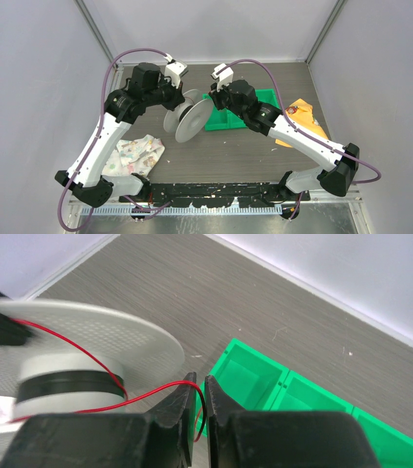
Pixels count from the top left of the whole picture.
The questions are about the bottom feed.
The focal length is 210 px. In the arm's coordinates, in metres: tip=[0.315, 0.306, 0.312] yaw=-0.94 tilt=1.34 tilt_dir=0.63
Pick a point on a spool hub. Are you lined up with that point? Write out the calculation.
Spool hub: at (68, 380)
Going straight down, the gripper lands at: (199, 430)
Offset right in the picture: about -0.093 m
Offset up in the picture: about -0.002 m
Picture right, in the arm's axes = (cos(yaw), sin(yaw)) = (cos(-0.94), sin(-0.94)) = (0.590, -0.808)
Picture up, in the arm's axes = (-sin(yaw), cos(yaw)) = (0.808, 0.590)
Move = offset right * picture right + offset up * picture up = -0.093 * (0.590, -0.808) + (-0.002) * (0.808, 0.590) = (-0.056, 0.074) m
New position = tip + move = (0.315, 0.306) + (-0.056, 0.074) = (0.259, 0.380) m
Length of the move = sqrt((-0.056)^2 + 0.074^2) = 0.093 m
Lined up (within 0.02 m)? 0.093 >= 0.02, so no
